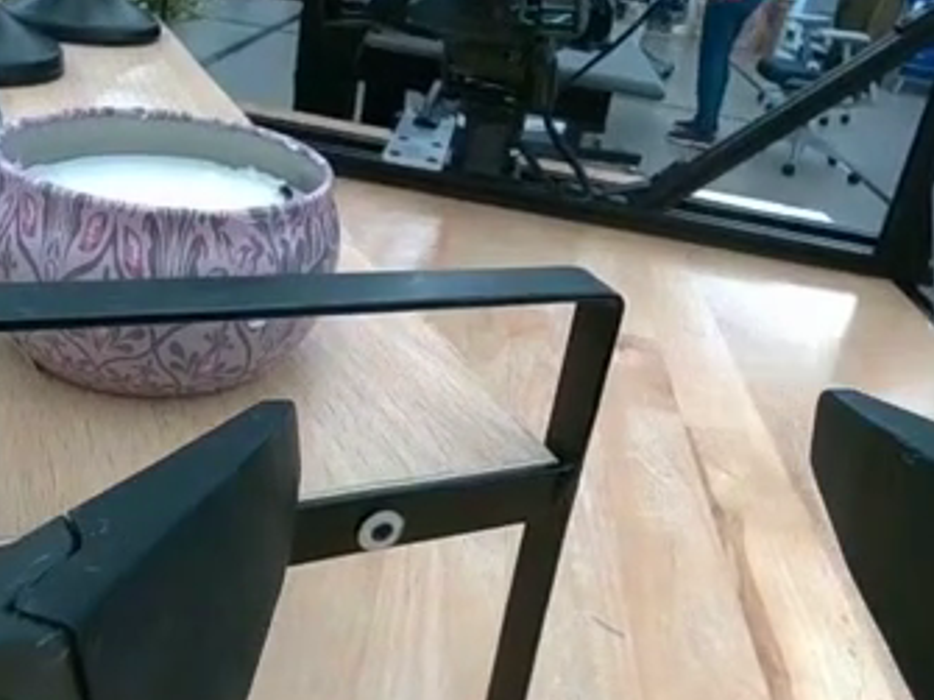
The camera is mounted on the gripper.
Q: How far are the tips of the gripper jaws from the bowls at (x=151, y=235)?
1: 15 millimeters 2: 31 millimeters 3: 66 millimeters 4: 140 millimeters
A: 3: 66 millimeters
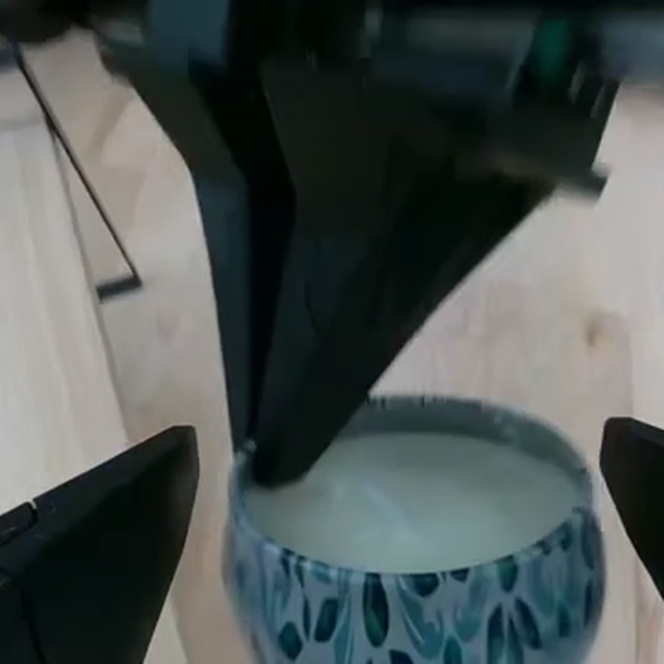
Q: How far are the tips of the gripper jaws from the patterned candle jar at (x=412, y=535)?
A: 19 millimeters.
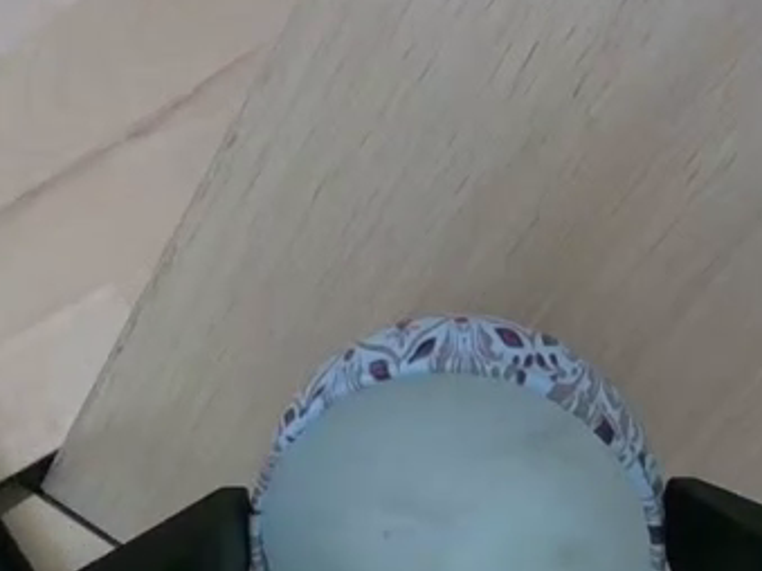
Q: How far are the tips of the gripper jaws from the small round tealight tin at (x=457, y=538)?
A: 7 millimeters.
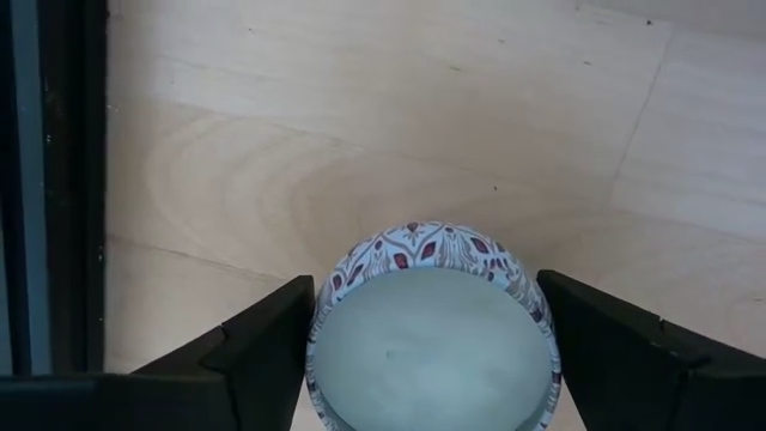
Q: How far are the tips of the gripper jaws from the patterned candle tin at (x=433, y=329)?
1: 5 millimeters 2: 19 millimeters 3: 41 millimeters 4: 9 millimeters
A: 2: 19 millimeters
